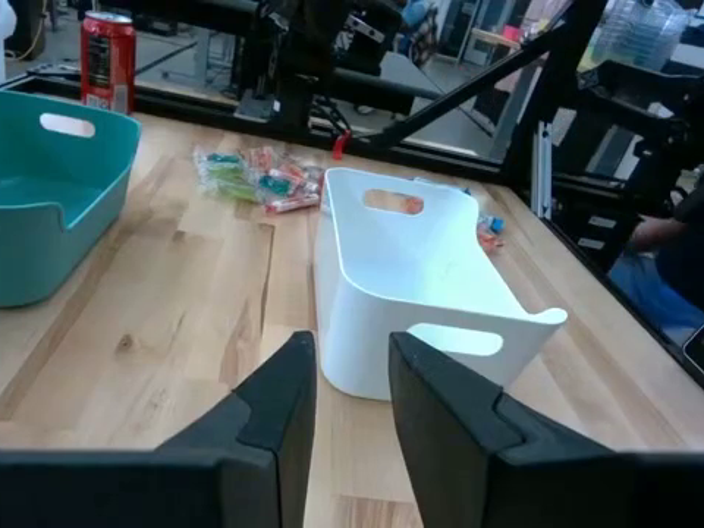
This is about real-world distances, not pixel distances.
Now find how far the point at (6, 383) is from the point at (421, 365).

25.1 cm.

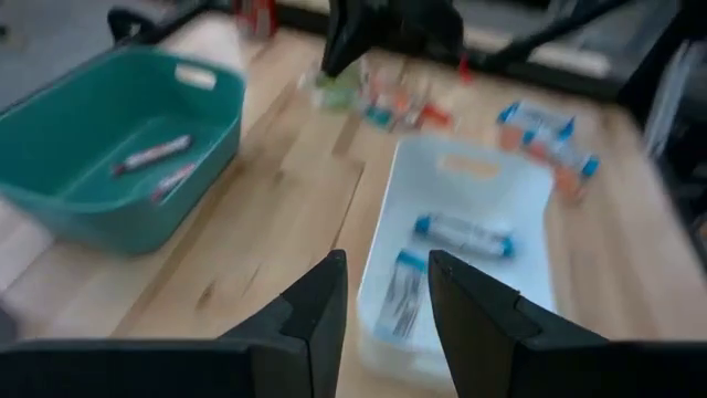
Now find how far the point at (283, 138) is from the point at (307, 200).

10.2 cm.

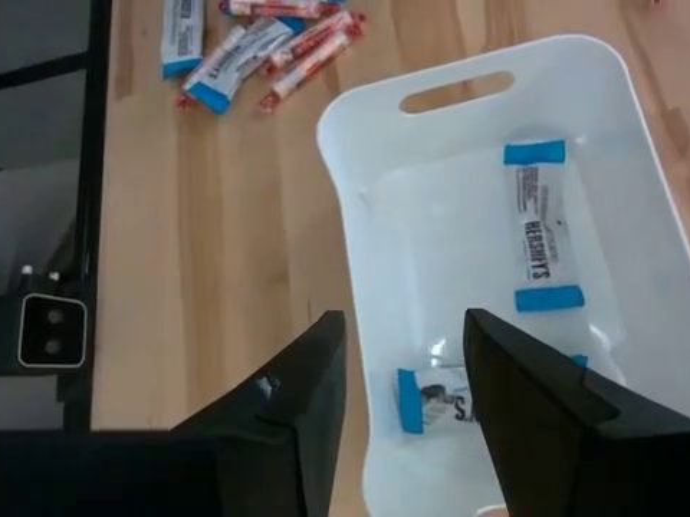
Now find how far the point at (289, 29) is from the point at (615, 175).

23.8 cm.

